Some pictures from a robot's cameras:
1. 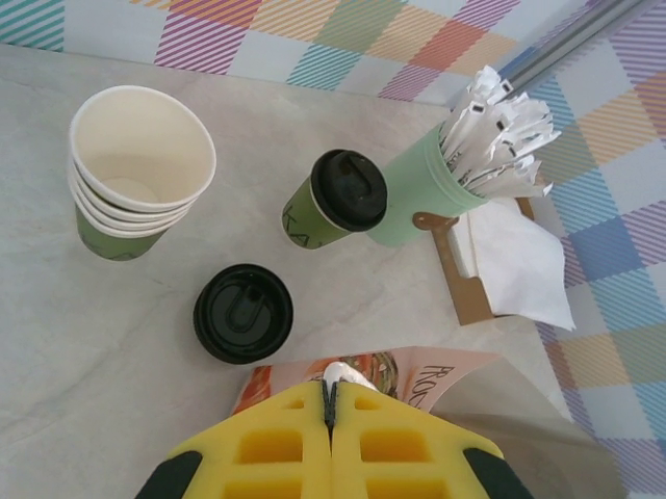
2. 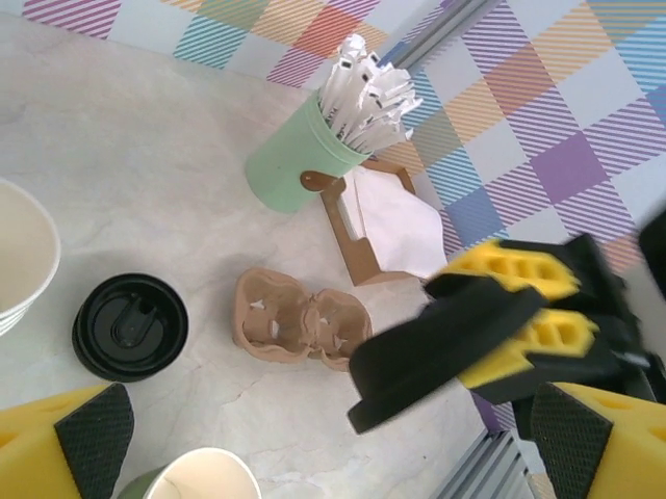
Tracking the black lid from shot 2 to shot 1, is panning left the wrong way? yes
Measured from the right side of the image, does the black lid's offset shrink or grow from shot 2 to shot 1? shrink
